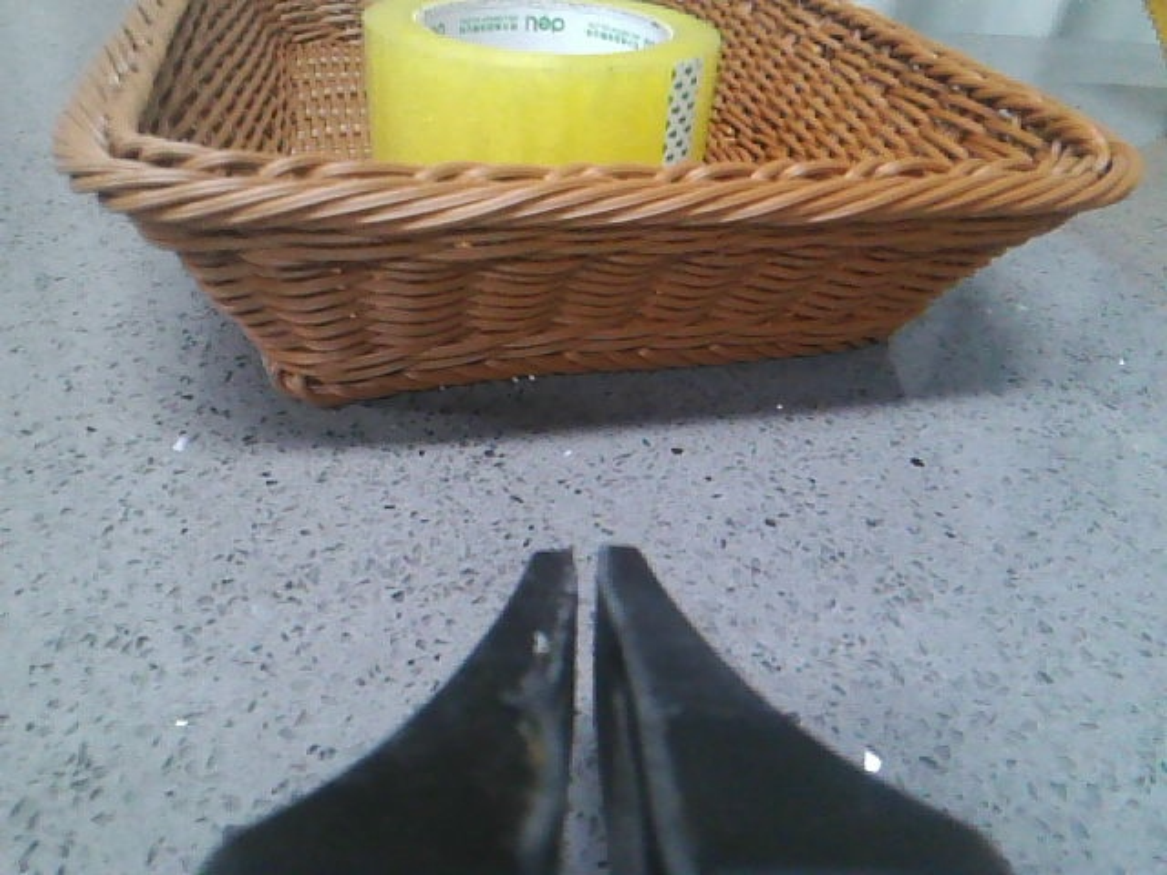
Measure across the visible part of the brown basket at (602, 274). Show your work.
True size ~ 21.5 cm
Edge pixels: (104, 202), (1113, 202)
Size in the image = 1113 - 104 = 1009 px
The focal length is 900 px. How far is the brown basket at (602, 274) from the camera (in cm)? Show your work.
Distance from the camera = focal length * true size / size in the image = 900 * 21.5 / 1009 = 19.2 cm
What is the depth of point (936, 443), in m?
0.238
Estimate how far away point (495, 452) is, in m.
0.221
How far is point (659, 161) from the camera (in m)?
0.273
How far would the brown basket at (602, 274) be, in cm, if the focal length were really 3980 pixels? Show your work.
Distance from the camera = focal length * true size / size in the image = 3980 * 21.5 / 1009 = 84.8 cm
